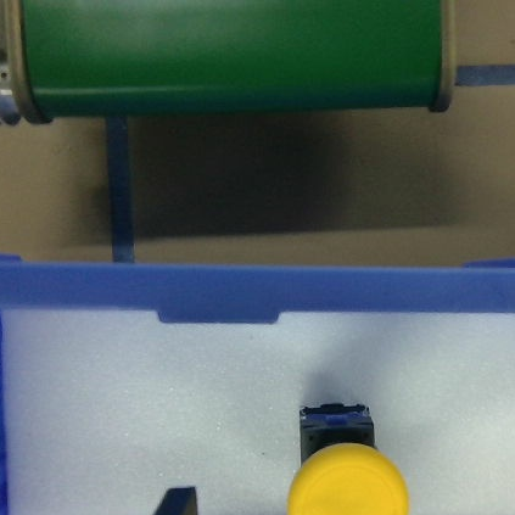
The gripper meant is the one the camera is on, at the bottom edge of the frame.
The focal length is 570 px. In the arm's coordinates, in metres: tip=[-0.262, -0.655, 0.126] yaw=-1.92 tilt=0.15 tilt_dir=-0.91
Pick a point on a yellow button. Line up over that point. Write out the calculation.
Yellow button: pixel (348, 499)
Where the gripper would land: (353, 463)
Offset right in the picture ~ -0.002 m
Offset up in the picture ~ -0.012 m
Picture right, in the arm's axes = (cos(yaw), sin(yaw)) = (cos(-1.92), sin(-1.92)) = (-0.342, -0.940)
Picture up, in the arm's axes = (-sin(yaw), cos(yaw)) = (0.940, -0.342)
Move = offset right * picture right + offset up * picture up = -0.002 * (-0.342, -0.940) + (-0.012) * (0.940, -0.342) = (-0.011, 0.006) m
Goal = tip + move = (-0.262, -0.655) + (-0.011, 0.006) = (-0.273, -0.649) m
Distance to move = sqrt((-0.011)**2 + 0.006**2) = 0.013 m
Already lined up (within 0.02 m)? 0.013 < 0.02, so yes
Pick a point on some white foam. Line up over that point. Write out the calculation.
White foam: pixel (132, 407)
Where the gripper would land: (353, 463)
Offset right in the picture ~ -0.092 m
Offset up in the picture ~ 0.010 m
Picture right, in the arm's axes = (cos(yaw), sin(yaw)) = (cos(-1.92), sin(-1.92)) = (-0.342, -0.940)
Picture up, in the arm's axes = (-sin(yaw), cos(yaw)) = (0.940, -0.342)
Move = offset right * picture right + offset up * picture up = -0.092 * (-0.342, -0.940) + 0.010 * (0.940, -0.342) = (0.041, 0.083) m
Goal = tip + move = (-0.262, -0.655) + (0.041, 0.083) = (-0.221, -0.572) m
Distance to move = sqrt(0.041**2 + 0.083**2) = 0.093 m
Already lined up (within 0.02 m)? 0.093 >= 0.02, so no
